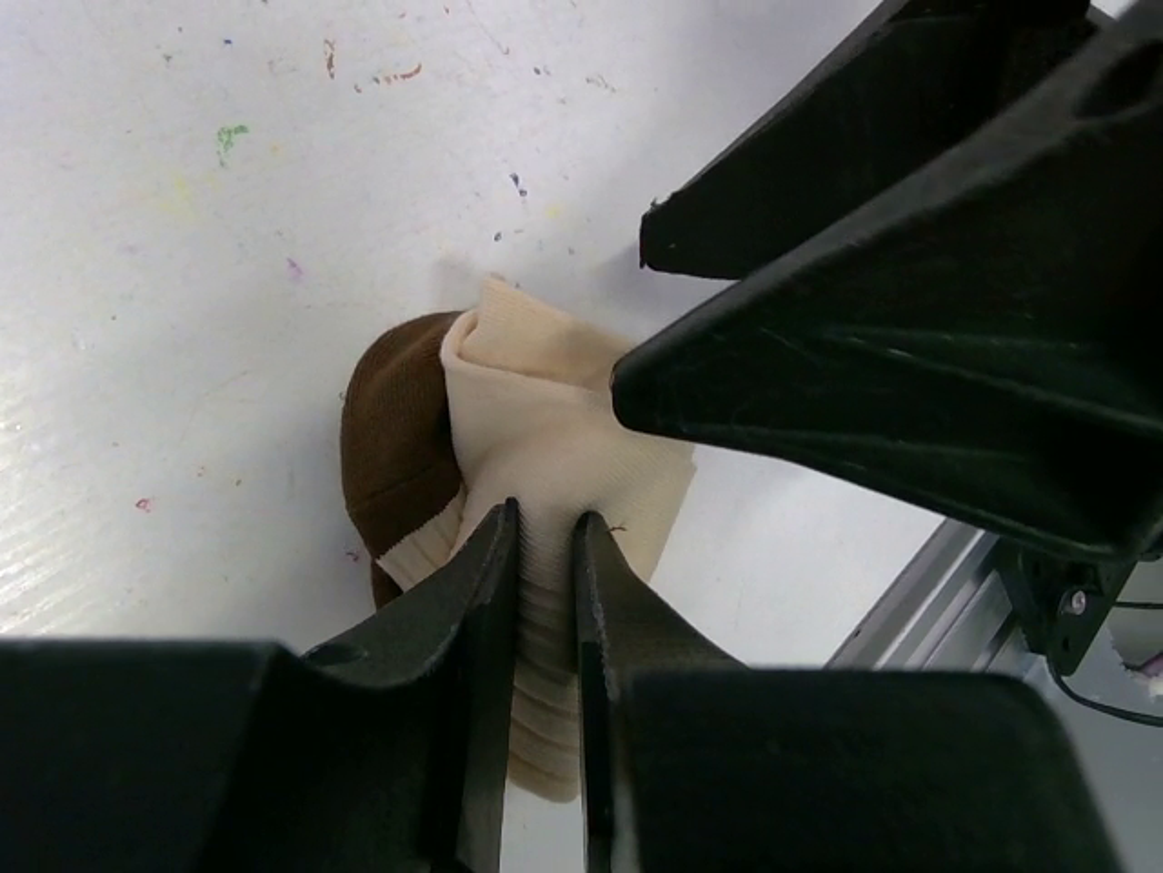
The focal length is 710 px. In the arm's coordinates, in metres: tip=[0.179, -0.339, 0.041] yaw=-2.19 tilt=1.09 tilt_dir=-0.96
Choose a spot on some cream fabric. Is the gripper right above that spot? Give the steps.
Cream fabric: at (538, 437)
Going straight down, the gripper lands at: (550, 525)
Error right in the picture ≈ -0.006 m
Error up in the picture ≈ 0.018 m
Picture right, in the arm's axes = (cos(yaw), sin(yaw)) = (cos(-2.19), sin(-2.19)) = (-0.580, -0.814)
Picture up, in the arm's axes = (-sin(yaw), cos(yaw)) = (0.814, -0.580)
Move = error right × picture right + error up × picture up = -0.006 × (-0.580, -0.814) + 0.018 × (0.814, -0.580) = (0.018, -0.006) m
Target = tip + move = (0.179, -0.339) + (0.018, -0.006) = (0.197, -0.345) m
Length of the move = √(0.018² + (-0.006)²) = 0.019 m
Lined up (within 0.02 m)? 0.019 < 0.02, so yes
